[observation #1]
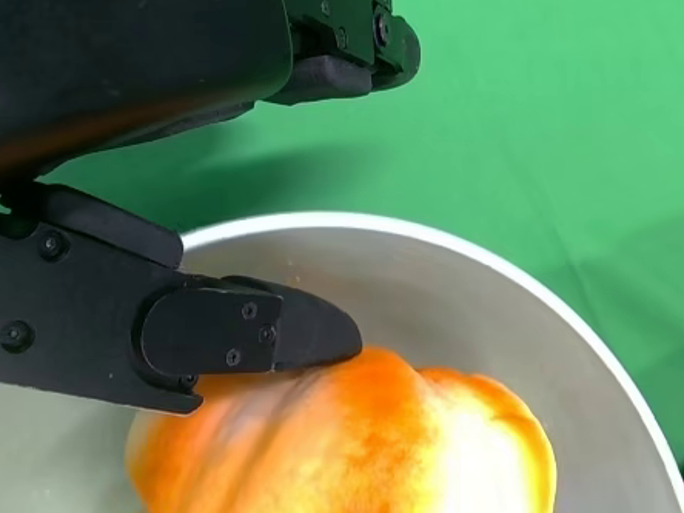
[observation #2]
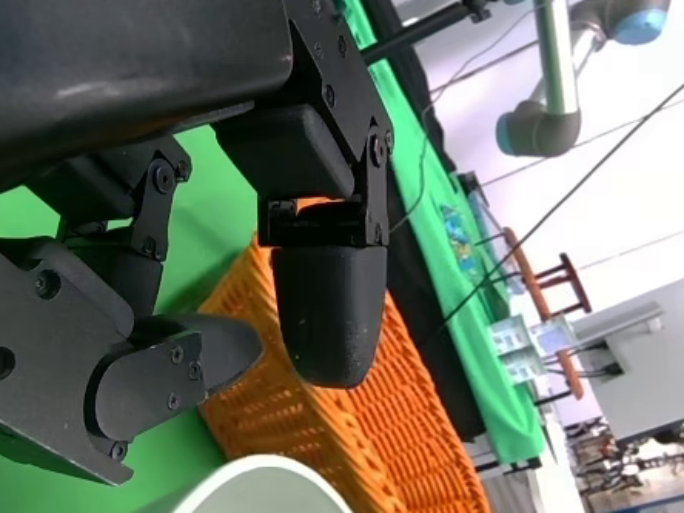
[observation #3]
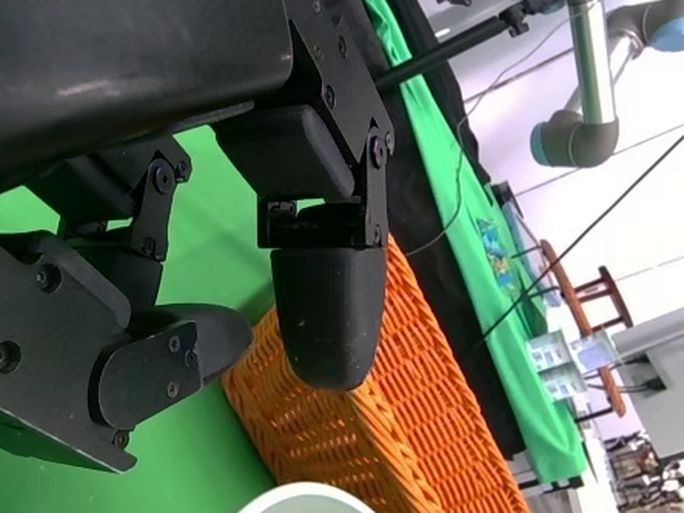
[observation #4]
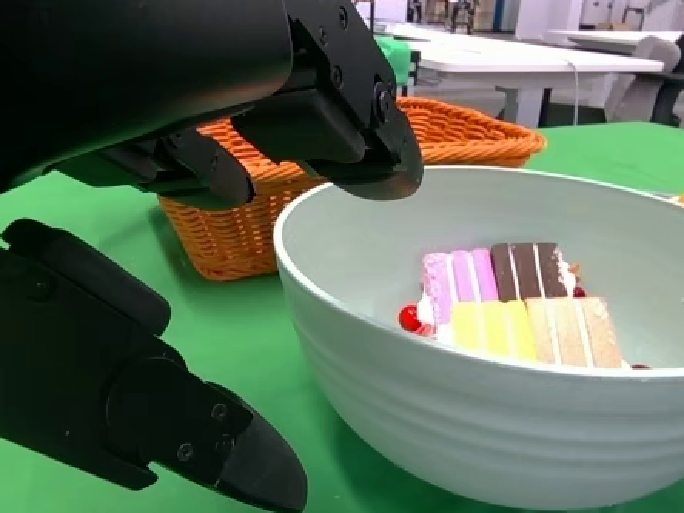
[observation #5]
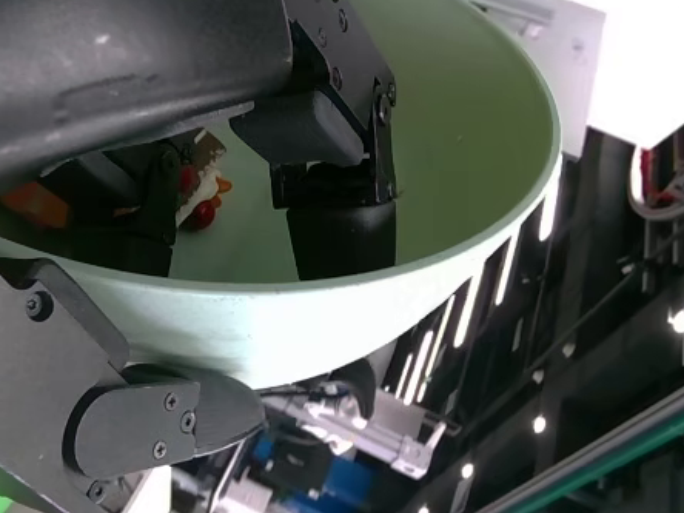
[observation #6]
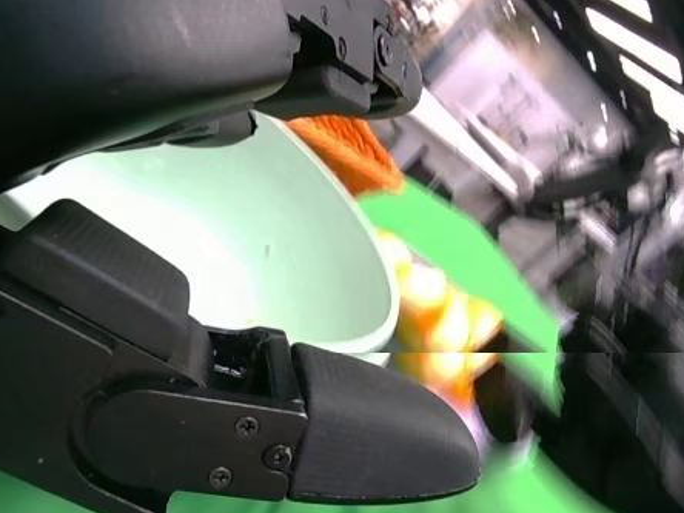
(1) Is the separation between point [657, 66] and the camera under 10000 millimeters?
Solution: Yes.
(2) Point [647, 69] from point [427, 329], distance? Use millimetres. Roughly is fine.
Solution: 5928 millimeters.
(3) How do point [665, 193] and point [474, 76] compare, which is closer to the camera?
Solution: Point [665, 193].
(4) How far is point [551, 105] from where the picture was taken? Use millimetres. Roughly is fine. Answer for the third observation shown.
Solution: 1762 millimeters.
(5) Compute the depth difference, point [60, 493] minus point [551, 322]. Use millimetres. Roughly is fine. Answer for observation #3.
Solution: -994 millimeters.
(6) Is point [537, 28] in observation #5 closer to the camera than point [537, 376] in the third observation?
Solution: No.
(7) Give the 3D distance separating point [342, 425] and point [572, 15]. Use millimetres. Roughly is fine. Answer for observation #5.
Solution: 1832 millimeters.
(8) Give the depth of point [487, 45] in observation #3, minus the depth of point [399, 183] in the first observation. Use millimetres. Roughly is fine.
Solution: 1484 millimeters.
